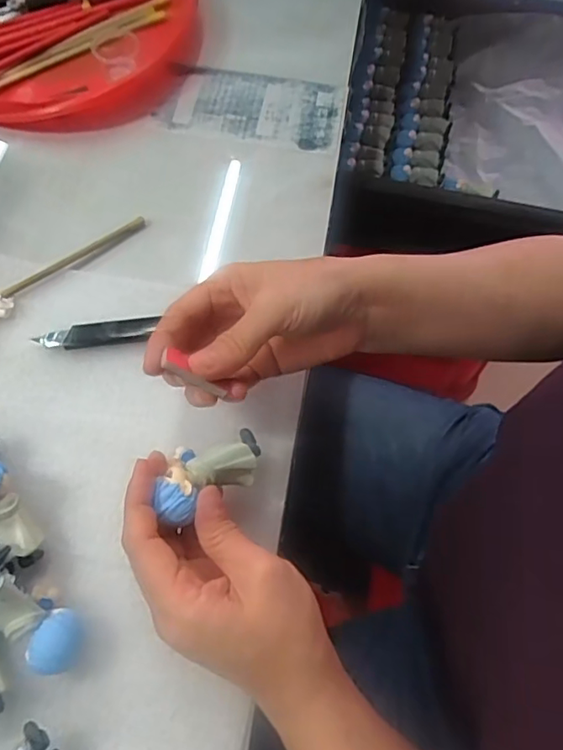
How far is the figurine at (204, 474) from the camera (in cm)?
28.9
